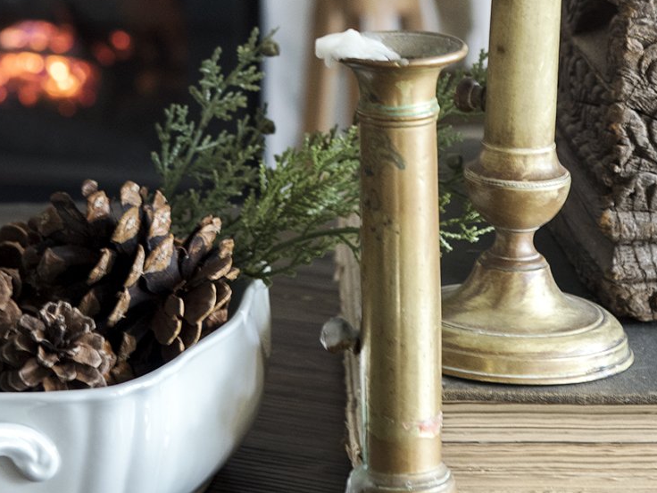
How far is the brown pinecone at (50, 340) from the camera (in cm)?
146.3
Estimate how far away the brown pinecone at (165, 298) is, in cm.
150.3
